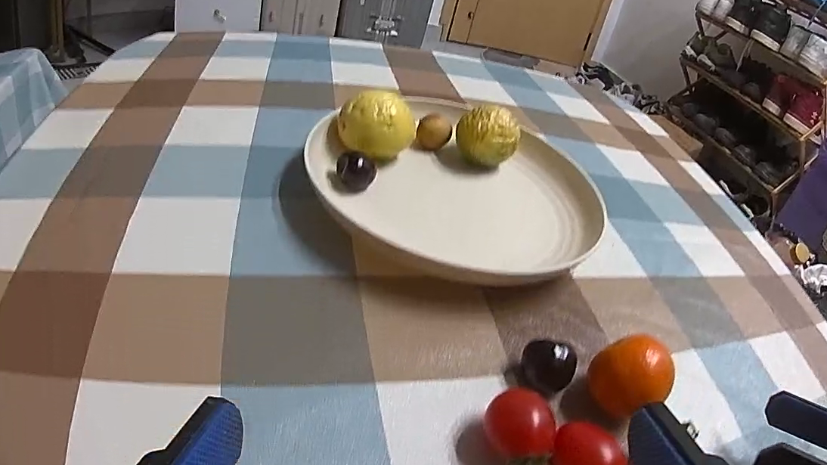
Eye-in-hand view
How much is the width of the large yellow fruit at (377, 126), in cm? ~5.0 centimeters
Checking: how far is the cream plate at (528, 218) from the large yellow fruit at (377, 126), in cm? ~11.9 centimeters
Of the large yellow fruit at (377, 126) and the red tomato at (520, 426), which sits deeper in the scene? the large yellow fruit
